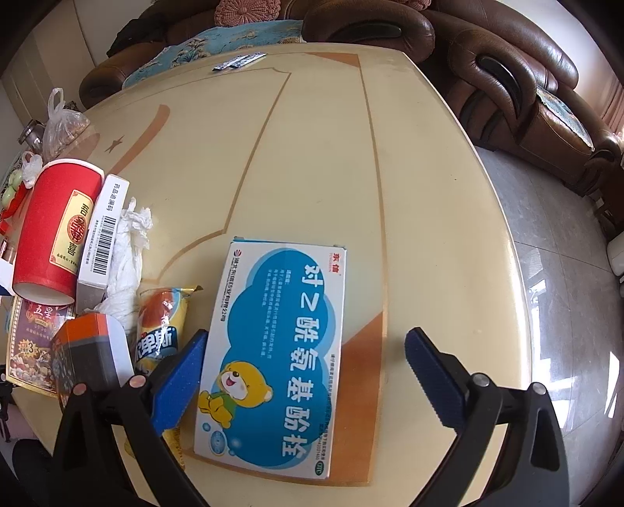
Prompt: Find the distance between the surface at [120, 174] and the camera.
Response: 19.3 centimetres

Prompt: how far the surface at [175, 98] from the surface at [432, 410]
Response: 46.8 centimetres

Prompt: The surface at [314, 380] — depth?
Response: 8.9 centimetres

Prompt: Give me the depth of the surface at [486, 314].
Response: 11.6 centimetres

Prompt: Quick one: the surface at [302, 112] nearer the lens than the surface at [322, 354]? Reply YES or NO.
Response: NO

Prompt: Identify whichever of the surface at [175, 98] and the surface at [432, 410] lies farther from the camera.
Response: The surface at [175, 98]

